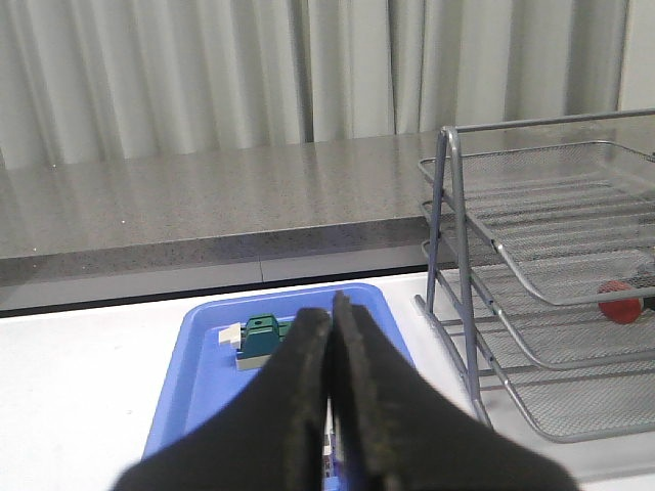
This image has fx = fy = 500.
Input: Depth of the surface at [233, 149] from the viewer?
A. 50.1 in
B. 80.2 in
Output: A. 50.1 in
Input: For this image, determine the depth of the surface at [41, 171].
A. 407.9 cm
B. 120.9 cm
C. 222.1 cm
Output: B. 120.9 cm
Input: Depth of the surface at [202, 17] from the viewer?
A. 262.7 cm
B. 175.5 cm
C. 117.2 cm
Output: C. 117.2 cm
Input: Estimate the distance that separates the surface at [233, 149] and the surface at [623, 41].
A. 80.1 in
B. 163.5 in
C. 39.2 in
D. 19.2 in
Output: C. 39.2 in
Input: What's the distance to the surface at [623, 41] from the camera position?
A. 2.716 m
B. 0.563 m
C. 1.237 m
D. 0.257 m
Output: C. 1.237 m
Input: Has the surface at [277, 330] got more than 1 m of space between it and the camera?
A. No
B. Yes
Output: A. No
